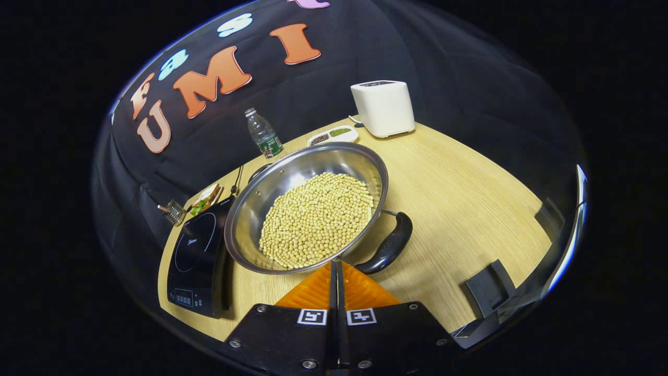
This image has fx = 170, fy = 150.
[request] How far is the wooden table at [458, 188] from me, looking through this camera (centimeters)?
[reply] Roughly 20.4 centimeters from the viewpoint.
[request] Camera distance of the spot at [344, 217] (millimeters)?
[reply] I'd estimate 223 millimeters.
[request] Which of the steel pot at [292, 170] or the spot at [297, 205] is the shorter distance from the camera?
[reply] The spot at [297, 205] is closest.
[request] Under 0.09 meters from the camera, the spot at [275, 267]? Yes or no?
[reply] No
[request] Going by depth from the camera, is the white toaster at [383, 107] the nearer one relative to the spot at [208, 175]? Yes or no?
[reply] Yes
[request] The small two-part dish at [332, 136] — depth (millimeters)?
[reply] I'd estimate 509 millimeters.
